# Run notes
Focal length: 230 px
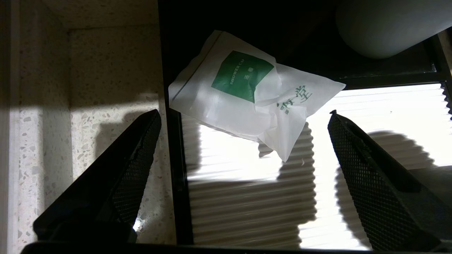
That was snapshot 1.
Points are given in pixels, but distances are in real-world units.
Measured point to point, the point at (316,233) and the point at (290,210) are 2.6 centimetres apart.
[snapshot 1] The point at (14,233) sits 14.1 centimetres from the camera.
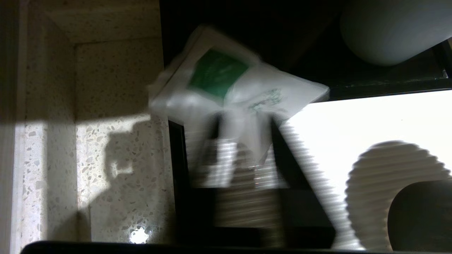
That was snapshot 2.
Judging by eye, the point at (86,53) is 21.9 centimetres from the camera.
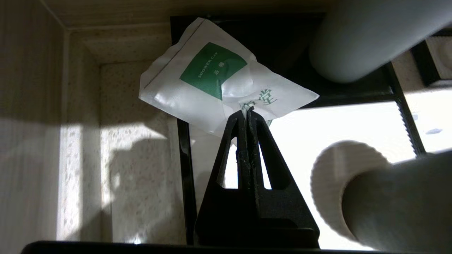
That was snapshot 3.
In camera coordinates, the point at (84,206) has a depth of 19.8 centimetres.
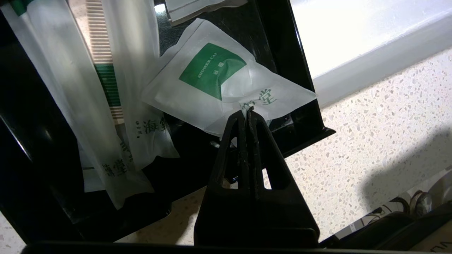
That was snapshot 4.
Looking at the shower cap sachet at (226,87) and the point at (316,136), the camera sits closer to the shower cap sachet at (226,87).
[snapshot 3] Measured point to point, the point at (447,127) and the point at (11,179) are 47.6 centimetres apart.
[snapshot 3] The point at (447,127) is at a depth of 31.2 centimetres.
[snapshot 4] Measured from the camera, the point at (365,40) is 24.3 centimetres away.
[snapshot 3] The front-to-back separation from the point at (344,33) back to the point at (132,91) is 7.0 centimetres.
